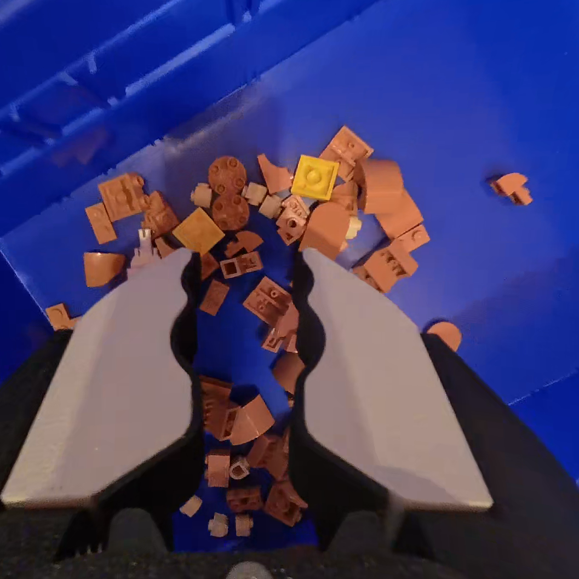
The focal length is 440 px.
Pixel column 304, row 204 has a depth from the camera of 18.4 cm.
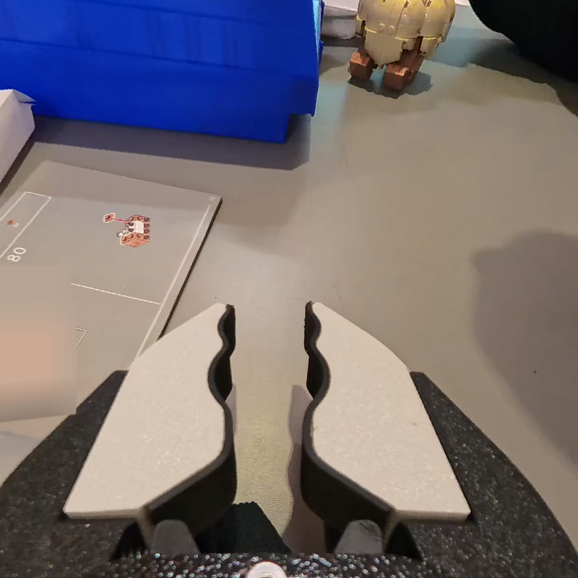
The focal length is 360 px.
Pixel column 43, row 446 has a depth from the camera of 6.7 cm.
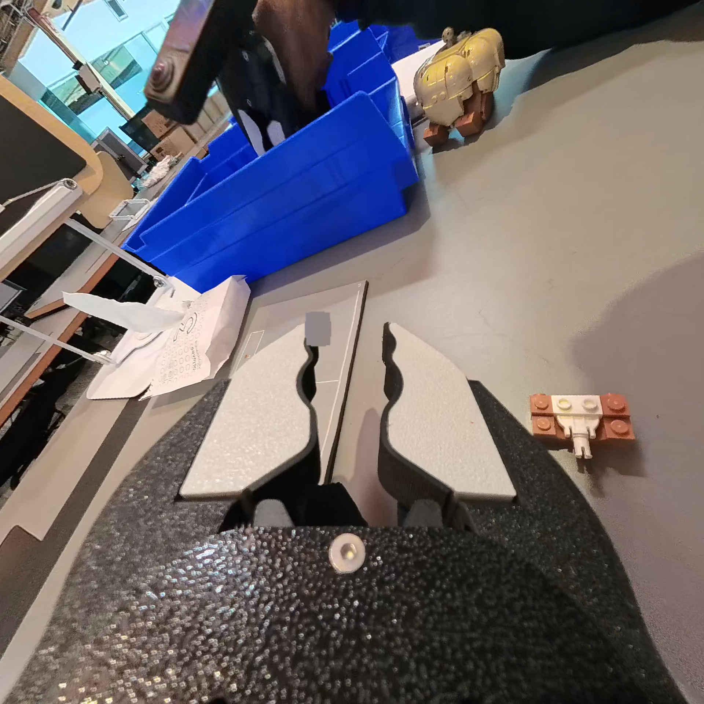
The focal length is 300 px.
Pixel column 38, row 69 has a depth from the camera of 449.5 cm.
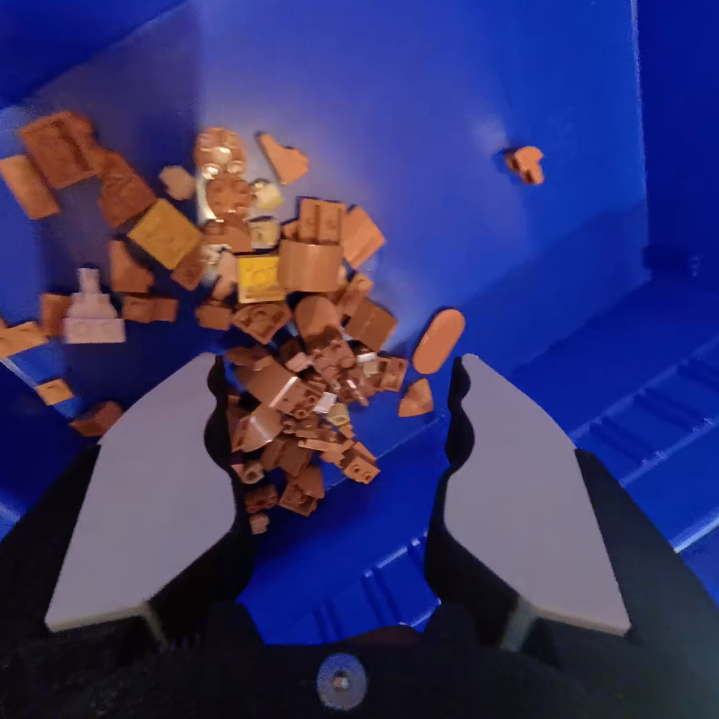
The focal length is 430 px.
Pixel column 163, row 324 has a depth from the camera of 15.3 cm.
